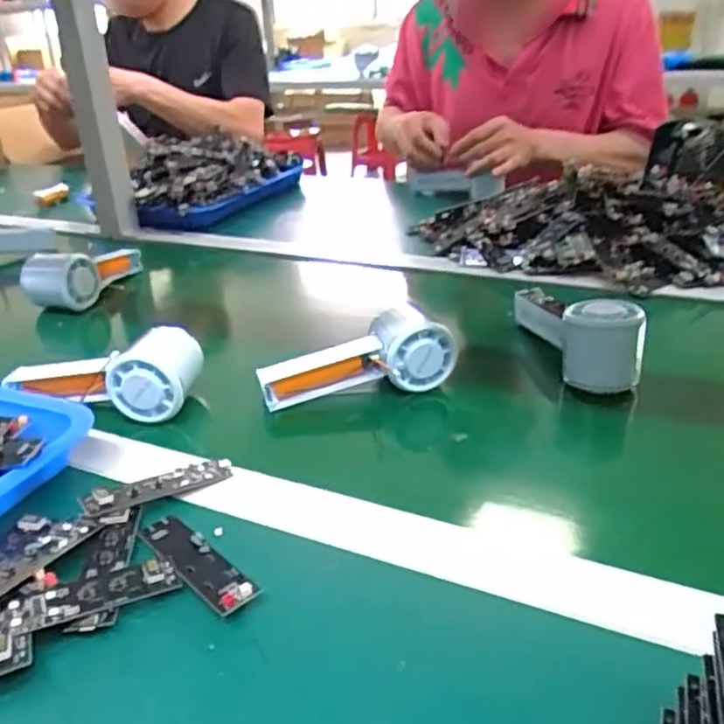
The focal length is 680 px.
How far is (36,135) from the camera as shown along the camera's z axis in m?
1.76

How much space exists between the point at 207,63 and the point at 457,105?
0.72m

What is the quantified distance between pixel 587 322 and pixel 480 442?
0.12m

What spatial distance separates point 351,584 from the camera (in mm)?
350

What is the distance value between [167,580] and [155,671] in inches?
1.92

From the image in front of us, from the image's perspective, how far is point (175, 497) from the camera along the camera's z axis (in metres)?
0.42

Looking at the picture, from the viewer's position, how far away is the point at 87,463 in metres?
0.46

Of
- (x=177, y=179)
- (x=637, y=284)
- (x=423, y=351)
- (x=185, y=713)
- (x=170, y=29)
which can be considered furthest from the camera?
(x=170, y=29)

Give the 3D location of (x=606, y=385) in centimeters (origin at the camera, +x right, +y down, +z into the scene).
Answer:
(18.6, 1.8, 51.5)

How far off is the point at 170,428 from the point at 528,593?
297 mm

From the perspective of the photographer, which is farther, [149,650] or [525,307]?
[525,307]

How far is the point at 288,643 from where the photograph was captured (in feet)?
1.05

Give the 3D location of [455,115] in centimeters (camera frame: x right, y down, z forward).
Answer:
(16.4, -43.3, 119.1)

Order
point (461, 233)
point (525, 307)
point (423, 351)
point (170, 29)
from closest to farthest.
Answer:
1. point (423, 351)
2. point (525, 307)
3. point (461, 233)
4. point (170, 29)

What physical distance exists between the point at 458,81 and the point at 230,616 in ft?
3.39

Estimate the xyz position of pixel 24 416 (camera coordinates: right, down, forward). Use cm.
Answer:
(-23.0, 3.7, 46.0)

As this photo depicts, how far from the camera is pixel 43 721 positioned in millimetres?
292

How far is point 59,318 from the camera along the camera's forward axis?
705mm

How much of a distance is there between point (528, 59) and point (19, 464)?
94.2cm

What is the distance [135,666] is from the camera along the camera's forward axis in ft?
1.02

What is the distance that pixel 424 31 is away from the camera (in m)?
1.11

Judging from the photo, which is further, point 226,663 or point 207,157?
point 207,157

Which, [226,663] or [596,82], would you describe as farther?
[596,82]
